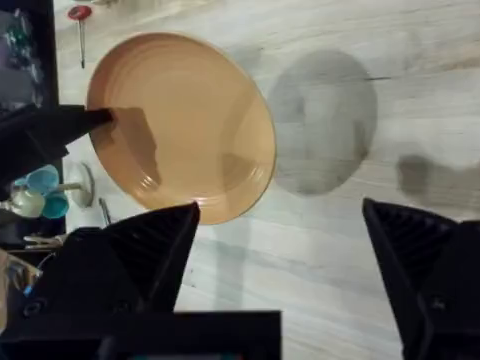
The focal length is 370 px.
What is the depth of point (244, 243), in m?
0.550
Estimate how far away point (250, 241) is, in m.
0.542
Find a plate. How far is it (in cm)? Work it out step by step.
Pixel: (185, 145)
Edge pixels: (87, 100), (275, 152)
Apparent span = √((275 − 87)² + (152 − 100)²) = 195 px
True span ≈ 17.1 cm
Distance = focal length × true span / apparent span = 370 × 17.1 / 195 = 32.4 cm
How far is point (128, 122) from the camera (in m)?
0.332
